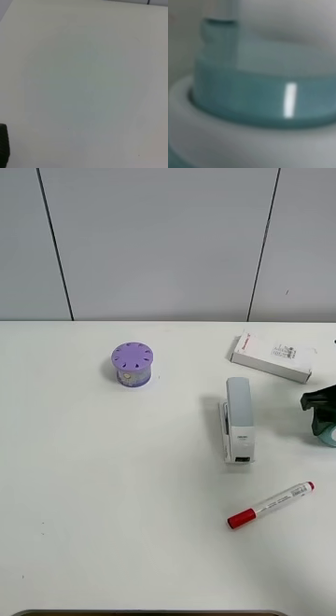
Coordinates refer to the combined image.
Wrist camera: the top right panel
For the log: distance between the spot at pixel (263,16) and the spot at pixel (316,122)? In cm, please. Just about 4.5 cm.
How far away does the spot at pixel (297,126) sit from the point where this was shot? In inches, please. Roughly 5.5 in.
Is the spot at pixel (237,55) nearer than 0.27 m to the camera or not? yep
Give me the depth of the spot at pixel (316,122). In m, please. Around 0.141 m.
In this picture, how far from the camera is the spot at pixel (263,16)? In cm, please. Depth: 12.9 cm.
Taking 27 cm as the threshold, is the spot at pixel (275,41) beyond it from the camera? nope
